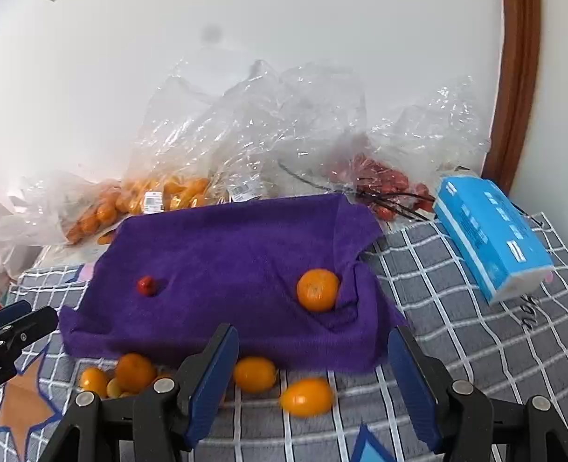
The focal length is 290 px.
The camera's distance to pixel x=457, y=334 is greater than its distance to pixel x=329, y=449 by 48 mm.
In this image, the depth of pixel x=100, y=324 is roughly 276 mm.
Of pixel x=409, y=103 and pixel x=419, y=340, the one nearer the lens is pixel x=419, y=340.
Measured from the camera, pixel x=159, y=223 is 392 mm away.
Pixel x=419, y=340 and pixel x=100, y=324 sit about 350 mm from each other.
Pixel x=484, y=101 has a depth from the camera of 413 mm.
